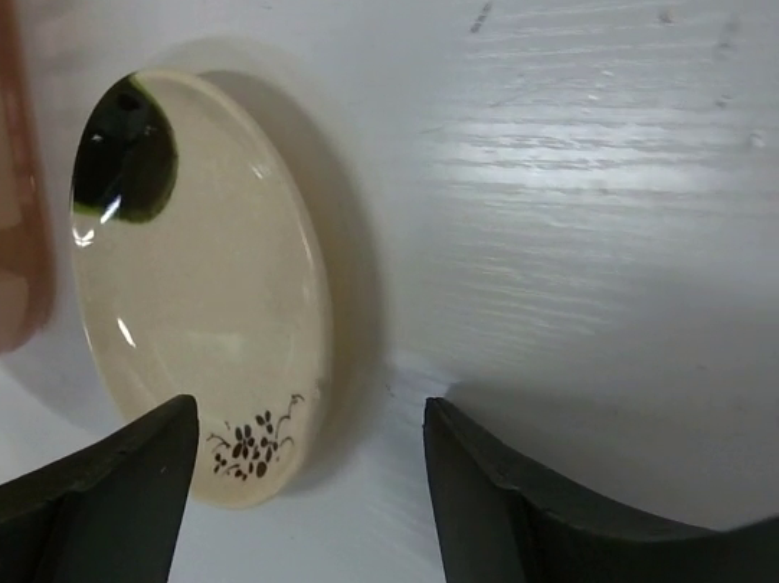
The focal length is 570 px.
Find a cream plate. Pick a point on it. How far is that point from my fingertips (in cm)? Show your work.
Where the fingertips would meet: at (308, 409), depth ≈ 14.9 cm
Cream plate: at (203, 284), depth ≈ 20.4 cm
Forward = object depth - fingertip depth = 20.4 - 14.9 = 5.5 cm
Right of the fingertips ≈ -4.0 cm
Down from the fingertips ≈ -3.8 cm
Total distance = √(forward² + right² + down²) = √(5.5² + (-4.0)² + (-3.8)²) = 7.8 cm
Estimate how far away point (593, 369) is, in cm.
11.6
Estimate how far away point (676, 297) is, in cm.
10.3
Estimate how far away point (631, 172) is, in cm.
10.5
